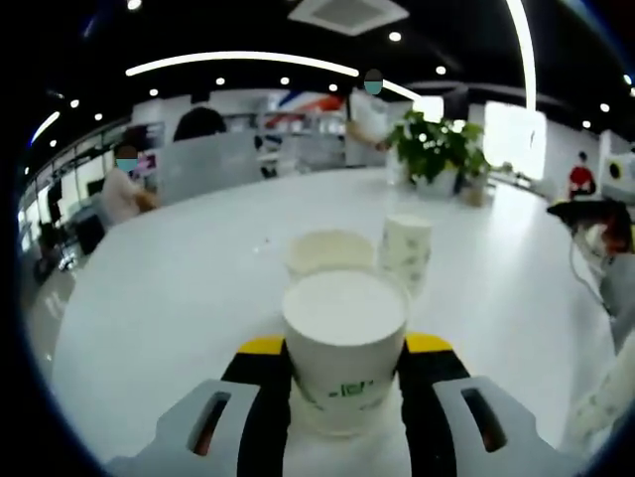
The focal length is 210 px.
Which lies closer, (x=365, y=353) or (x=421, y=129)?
(x=365, y=353)

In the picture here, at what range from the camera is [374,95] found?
1.22 metres

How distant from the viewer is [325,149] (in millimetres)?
2785

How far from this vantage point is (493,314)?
0.633 ft

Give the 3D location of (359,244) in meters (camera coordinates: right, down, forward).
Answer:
(0.018, 0.000, 0.178)

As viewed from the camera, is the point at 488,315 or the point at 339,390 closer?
the point at 339,390

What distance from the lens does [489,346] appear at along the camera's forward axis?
0.508ft

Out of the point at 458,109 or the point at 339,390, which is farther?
the point at 458,109

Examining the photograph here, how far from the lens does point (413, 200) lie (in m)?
0.61

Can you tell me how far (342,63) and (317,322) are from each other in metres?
5.14

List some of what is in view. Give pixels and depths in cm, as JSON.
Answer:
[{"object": "leafy green plant", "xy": [437, 147], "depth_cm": 55.0}, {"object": "white table", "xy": [179, 288], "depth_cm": 22.7}, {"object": "white paper cup", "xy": [344, 343], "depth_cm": 6.4}]

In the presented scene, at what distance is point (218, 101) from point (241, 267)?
5.00 metres

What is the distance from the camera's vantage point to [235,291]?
235mm

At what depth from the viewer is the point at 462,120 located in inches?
57.02

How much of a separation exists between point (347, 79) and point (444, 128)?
6.16 meters

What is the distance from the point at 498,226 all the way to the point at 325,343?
592 mm

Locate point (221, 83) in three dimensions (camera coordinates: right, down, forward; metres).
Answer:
(-2.565, -3.531, 3.110)

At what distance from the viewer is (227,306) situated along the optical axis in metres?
0.21
